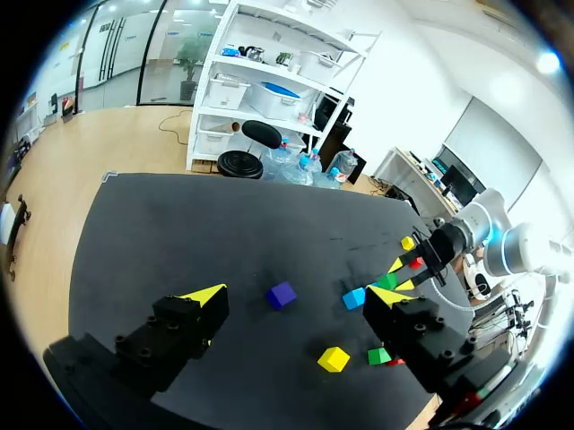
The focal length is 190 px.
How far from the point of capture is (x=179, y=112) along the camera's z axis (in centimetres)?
206.8

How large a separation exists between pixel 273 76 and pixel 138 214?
1.733 meters

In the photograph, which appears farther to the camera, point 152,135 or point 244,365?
point 152,135

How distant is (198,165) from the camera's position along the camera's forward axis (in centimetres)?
147.7

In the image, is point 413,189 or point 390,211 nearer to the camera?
point 390,211

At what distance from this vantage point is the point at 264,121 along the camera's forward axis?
1314mm

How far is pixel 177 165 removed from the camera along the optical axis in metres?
1.416

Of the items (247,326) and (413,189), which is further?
(413,189)

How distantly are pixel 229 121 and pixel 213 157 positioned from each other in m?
0.334

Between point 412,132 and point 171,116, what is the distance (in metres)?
3.637

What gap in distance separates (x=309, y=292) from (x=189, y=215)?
256mm

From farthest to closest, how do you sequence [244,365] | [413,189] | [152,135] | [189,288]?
[413,189], [152,135], [189,288], [244,365]

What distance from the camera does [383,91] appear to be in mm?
1861

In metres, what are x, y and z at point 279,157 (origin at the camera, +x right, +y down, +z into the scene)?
(-0.126, -0.473, 1.389)

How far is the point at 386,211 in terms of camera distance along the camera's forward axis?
0.652 m

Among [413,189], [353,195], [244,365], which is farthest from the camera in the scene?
[413,189]

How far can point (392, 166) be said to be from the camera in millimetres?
2885

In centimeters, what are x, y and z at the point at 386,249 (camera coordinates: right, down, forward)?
(25.8, 8.7, 49.2)

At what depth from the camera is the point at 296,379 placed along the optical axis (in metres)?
0.195

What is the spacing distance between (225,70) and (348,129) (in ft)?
4.445

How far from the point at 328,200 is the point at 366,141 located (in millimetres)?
2387

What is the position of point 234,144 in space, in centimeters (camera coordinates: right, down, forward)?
(-53.6, -65.1, 150.2)

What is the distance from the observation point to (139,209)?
0.855ft
